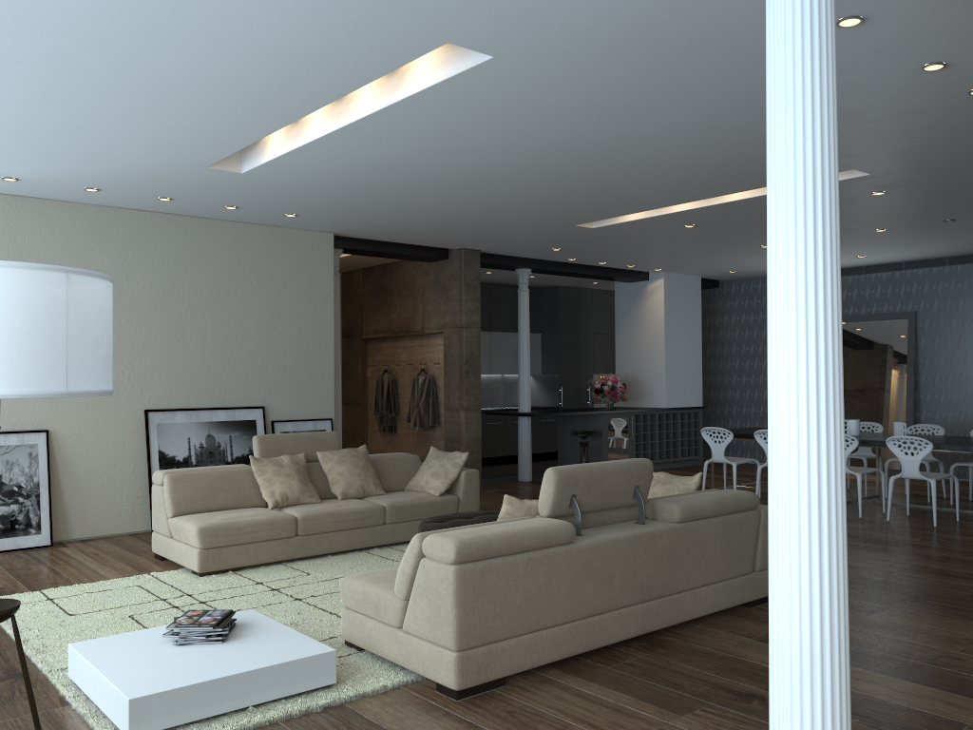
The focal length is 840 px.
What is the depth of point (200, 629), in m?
4.032
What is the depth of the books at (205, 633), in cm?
403.9
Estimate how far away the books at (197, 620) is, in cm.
403.8
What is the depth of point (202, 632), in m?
4.034
